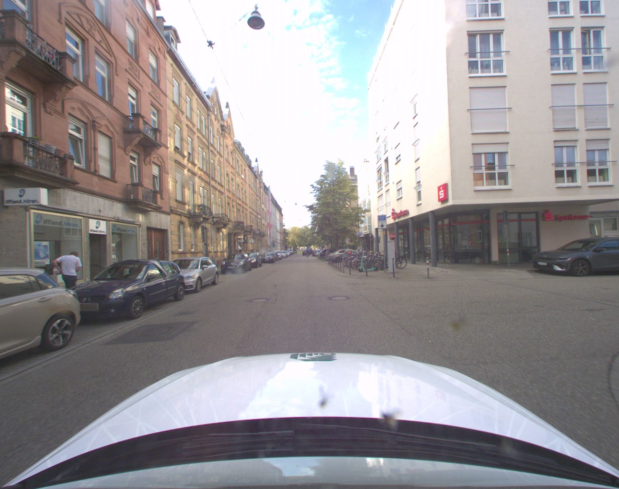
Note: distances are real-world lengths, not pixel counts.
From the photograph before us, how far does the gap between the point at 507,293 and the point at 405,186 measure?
1315 cm

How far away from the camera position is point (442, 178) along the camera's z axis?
14567mm

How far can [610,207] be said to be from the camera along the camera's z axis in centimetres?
1651

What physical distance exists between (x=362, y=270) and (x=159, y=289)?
11557mm

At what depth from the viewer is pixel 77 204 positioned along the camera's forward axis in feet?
36.5

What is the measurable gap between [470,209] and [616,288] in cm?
879

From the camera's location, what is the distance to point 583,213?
635 inches

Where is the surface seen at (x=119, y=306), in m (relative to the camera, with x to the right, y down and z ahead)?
(-4.47, 1.44, 6.58)

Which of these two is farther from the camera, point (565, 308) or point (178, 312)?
point (178, 312)

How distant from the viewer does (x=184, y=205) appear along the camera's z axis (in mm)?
21254

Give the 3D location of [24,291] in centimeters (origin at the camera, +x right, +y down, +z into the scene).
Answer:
(-472, 77, 462)

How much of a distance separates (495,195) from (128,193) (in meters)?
18.3

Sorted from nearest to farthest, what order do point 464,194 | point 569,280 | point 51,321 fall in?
point 51,321
point 569,280
point 464,194

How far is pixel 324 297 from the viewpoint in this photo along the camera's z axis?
28.1 feet

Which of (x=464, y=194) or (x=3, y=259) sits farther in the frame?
(x=464, y=194)

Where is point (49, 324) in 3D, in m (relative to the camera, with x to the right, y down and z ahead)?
(-4.38, 1.32, 4.69)

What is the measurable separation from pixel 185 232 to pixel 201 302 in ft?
46.5

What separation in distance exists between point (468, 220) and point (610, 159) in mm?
6651

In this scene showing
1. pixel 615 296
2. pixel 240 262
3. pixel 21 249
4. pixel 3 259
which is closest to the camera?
pixel 615 296

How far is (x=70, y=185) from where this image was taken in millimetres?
10168

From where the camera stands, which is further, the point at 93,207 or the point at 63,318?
the point at 93,207

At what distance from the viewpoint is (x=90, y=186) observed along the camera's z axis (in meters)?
11.9

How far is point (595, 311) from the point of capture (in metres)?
5.74
